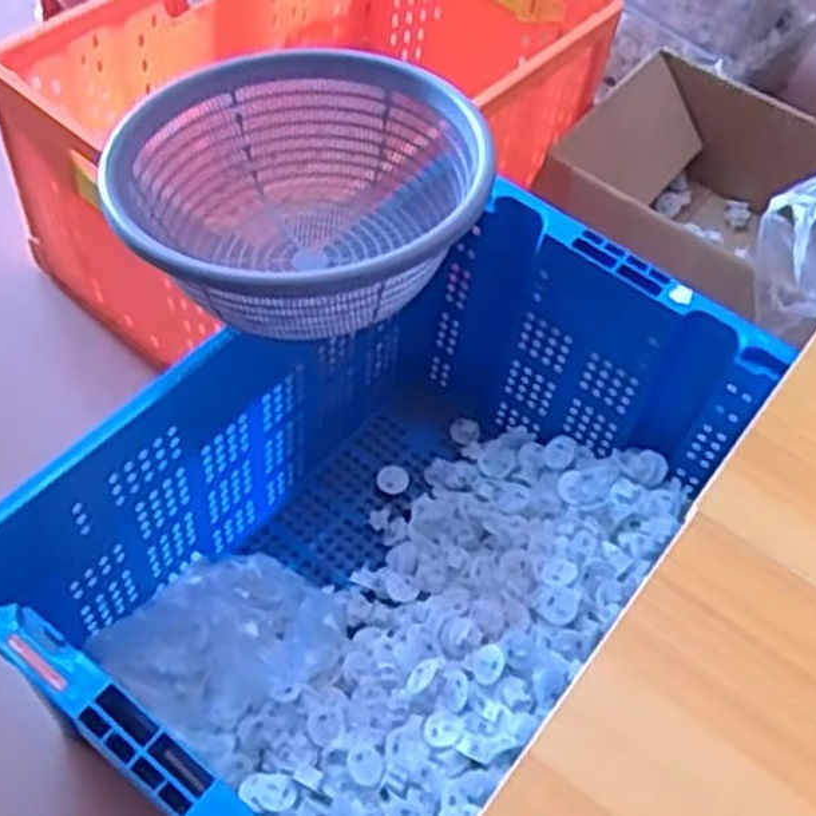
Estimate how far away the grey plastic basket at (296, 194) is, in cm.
80.2
